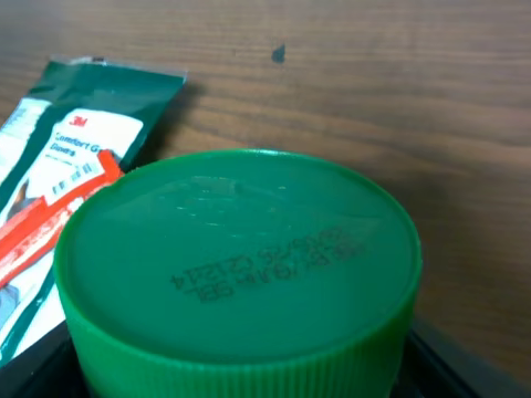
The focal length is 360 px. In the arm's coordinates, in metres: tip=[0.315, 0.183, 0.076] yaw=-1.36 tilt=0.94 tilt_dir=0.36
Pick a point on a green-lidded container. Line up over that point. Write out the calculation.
Green-lidded container: at (239, 261)
Going straight down, the gripper lands at: (231, 329)
Error right in the image ≈ 0.009 m
Error up in the image ≈ 0.006 m
Image right, in the arm's axes = (cos(yaw), sin(yaw)) = (cos(-1.36), sin(-1.36)) = (0.209, -0.978)
Image up, in the arm's axes = (-sin(yaw), cos(yaw)) = (0.978, 0.209)
Move = error right * image right + error up * image up = 0.009 * (0.209, -0.978) + 0.006 * (0.978, 0.209) = (0.008, -0.008) m
Goal = tip + move = (0.315, 0.183) + (0.008, -0.008) = (0.323, 0.175) m
Distance to move = sqrt(0.008^2 + (-0.008)^2) = 0.011 m
Lined up before the move (within 0.02 m)? 0.011 < 0.02, so yes
